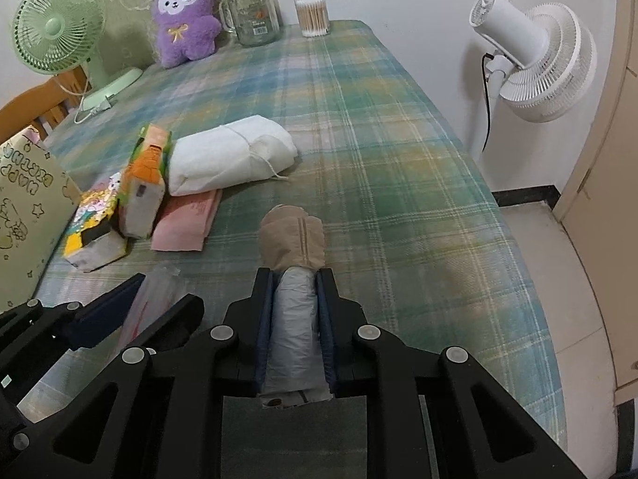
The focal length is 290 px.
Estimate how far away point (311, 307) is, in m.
0.101
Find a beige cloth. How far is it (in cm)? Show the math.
Location: (291, 236)
Opposite edges: (259, 238), (323, 237)
Apparent size = √((323 − 259)² + (238 − 237)²) = 64 px
Actual size ≈ 3.0 cm
Distance = focal length × actual size / apparent size = 290 × 3.0 / 64 = 13.6 cm
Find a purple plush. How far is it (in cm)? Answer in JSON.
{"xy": [182, 8], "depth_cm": 42.9}
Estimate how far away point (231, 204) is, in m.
0.192
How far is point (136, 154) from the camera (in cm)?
16.8
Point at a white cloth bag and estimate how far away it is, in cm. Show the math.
Location: (252, 148)
Opposite edges: (168, 166), (292, 140)
Apparent size = √((292 − 168)² + (166 − 140)²) = 127 px
Actual size ≈ 8.4 cm
Distance = focal length × actual size / apparent size = 290 × 8.4 / 127 = 19.2 cm
